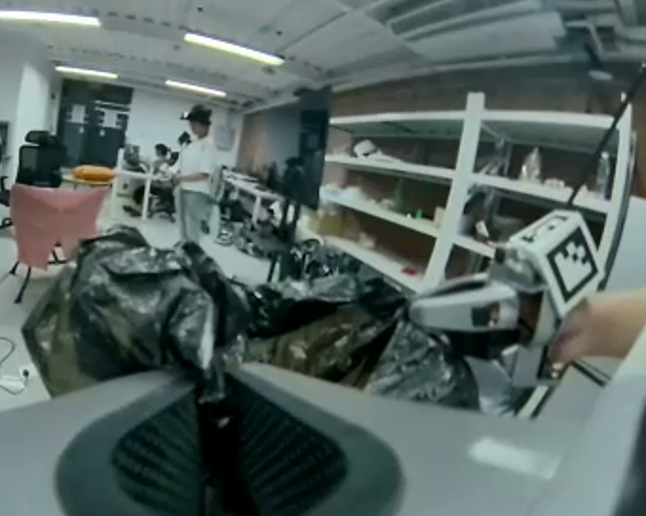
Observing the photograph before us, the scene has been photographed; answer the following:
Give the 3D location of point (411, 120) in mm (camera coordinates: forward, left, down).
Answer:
(2540, -854, -1202)

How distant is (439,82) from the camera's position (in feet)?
9.64

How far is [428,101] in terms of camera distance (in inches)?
121.60

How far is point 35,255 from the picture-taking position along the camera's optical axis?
45.86 inches

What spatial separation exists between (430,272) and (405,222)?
471 millimetres

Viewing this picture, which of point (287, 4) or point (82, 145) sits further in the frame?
point (82, 145)

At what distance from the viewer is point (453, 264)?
8.867 feet

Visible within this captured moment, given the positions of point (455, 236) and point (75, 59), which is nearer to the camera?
point (455, 236)

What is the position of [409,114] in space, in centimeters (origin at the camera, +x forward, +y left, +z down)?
(248.1, -82.7, -123.0)

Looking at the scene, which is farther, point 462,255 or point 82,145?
point 82,145

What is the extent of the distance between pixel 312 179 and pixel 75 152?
16.081 ft

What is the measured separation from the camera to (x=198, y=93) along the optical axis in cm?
421.4

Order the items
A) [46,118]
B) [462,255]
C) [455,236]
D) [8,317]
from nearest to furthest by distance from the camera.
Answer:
1. [8,317]
2. [455,236]
3. [462,255]
4. [46,118]

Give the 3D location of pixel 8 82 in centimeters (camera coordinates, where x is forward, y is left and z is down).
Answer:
(219.4, 475.5, -286.5)

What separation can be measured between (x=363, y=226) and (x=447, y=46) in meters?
2.08

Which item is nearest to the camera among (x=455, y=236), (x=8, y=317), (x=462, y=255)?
(x=8, y=317)

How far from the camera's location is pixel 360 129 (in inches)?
137.76

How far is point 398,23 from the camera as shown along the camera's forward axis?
2319mm

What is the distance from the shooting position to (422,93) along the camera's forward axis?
313.8 centimetres

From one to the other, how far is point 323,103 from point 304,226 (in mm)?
2028

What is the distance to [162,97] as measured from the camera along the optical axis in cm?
395.7

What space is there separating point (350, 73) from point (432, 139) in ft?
6.51

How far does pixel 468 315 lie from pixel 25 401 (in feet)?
5.32
